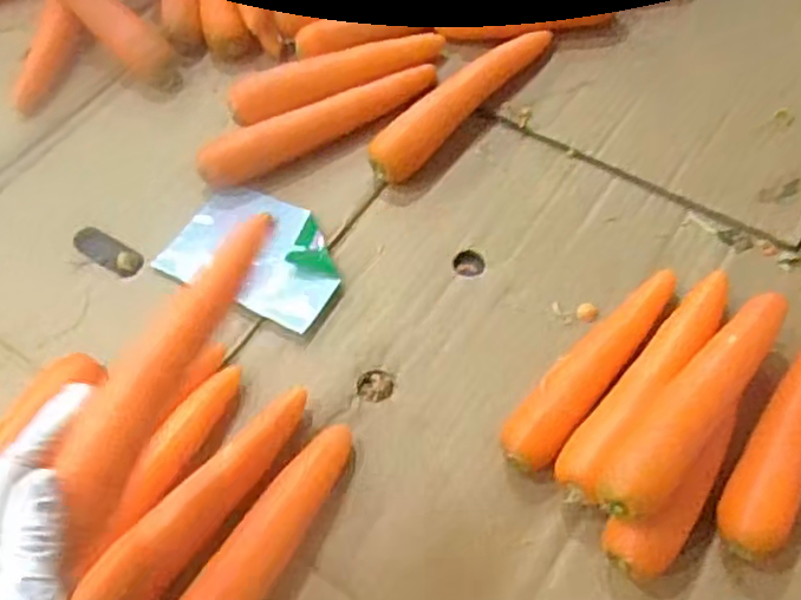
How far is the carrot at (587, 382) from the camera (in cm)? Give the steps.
Opposite edges: (668, 268), (518, 464)
Actual size ≈ 16.1 cm
Apparent size = √((668 - 518)² + (464 - 268)²) = 247 px
Focal length ≈ 740 px
Distance from the camera = focal length × actual size / apparent size = 740 × 16.1 / 247 = 48.2 cm
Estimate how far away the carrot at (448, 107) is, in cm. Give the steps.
Opposite edges: (386, 181), (547, 30)
Actual size ≈ 18.1 cm
Apparent size = √((547 - 386)² + (181 - 30)²) = 221 px
Distance from the camera = focal length × actual size / apparent size = 740 × 18.1 / 221 = 60.6 cm
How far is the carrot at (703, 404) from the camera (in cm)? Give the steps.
Opposite edges: (770, 292), (615, 514)
Actual size ≈ 15.5 cm
Apparent size = √((770 - 615)² + (514 - 292)²) = 271 px
Distance from the camera = focal length × actual size / apparent size = 740 × 15.5 / 271 = 42.3 cm
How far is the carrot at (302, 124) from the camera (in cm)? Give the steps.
Opposite edges: (199, 172), (436, 78)
Actual size ≈ 21.2 cm
Apparent size = √((436 - 199)² + (172 - 78)²) = 255 px
Distance from the camera = focal length × actual size / apparent size = 740 × 21.2 / 255 = 61.5 cm
